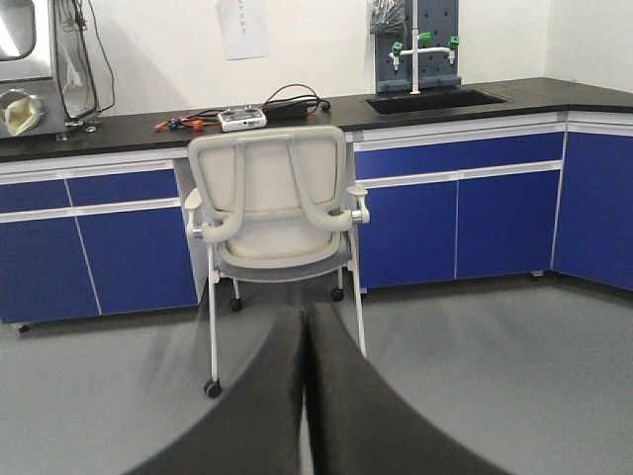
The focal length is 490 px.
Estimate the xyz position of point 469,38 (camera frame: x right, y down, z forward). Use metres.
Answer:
(0.784, -0.846, 2.353)

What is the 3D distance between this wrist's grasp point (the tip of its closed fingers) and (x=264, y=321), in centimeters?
187.8

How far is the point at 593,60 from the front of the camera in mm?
2027

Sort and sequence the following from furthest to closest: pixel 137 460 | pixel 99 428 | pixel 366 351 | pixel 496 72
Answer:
pixel 496 72 → pixel 366 351 → pixel 99 428 → pixel 137 460

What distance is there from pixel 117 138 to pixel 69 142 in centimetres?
16.8

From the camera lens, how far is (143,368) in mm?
1726

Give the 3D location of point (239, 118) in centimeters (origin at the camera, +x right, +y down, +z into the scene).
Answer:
(-24.0, -35.0, 177.3)

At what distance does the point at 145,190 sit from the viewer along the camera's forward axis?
1.769 m

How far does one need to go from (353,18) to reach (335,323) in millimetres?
2365

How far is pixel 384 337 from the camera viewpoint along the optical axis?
70.73 inches

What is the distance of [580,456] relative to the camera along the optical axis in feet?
4.087

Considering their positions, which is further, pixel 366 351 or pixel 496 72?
pixel 496 72

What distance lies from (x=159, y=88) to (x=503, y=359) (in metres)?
1.859

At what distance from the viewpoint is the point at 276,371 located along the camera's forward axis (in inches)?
3.35

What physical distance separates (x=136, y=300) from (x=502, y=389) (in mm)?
1353

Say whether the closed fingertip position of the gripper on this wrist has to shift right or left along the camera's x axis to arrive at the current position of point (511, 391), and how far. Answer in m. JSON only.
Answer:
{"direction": "right", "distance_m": 0.622}

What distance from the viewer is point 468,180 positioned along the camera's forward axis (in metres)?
1.840

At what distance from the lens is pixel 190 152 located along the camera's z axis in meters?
1.307

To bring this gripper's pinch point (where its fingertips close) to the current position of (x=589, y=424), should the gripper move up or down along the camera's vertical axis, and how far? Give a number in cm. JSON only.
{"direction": "down", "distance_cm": 54.6}

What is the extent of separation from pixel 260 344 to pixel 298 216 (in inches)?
26.10

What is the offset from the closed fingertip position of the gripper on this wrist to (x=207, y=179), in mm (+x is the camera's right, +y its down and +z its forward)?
(-275, -127, 1236)

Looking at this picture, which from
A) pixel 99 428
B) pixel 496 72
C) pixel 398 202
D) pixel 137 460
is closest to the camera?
pixel 137 460

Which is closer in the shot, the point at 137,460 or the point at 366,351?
the point at 137,460

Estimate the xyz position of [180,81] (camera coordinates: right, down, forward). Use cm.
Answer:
(-59.3, -62.8, 231.1)

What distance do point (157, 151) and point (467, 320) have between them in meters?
1.295

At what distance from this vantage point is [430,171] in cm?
181.9

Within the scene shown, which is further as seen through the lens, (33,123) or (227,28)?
(227,28)
